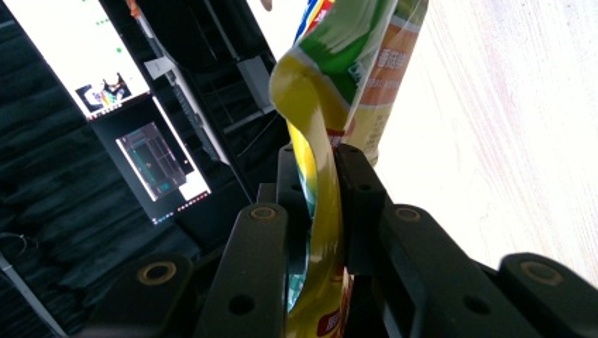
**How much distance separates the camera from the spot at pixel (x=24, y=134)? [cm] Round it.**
182 centimetres.

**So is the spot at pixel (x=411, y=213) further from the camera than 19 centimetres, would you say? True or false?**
False.

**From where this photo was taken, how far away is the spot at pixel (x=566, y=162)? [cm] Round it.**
22 centimetres.

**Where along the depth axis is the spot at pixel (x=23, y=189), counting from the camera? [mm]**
1853 millimetres.

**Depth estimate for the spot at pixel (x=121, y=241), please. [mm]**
2055 millimetres.

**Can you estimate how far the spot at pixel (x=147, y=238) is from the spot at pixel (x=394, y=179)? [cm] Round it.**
209 centimetres.

